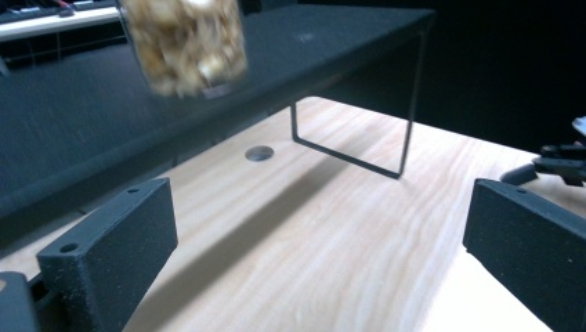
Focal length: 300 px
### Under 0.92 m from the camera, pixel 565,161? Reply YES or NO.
YES

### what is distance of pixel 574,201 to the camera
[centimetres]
42.2 cm

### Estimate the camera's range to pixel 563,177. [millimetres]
415 mm

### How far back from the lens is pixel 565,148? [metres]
0.415 m

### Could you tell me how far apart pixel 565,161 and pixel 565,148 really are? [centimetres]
2.0 cm

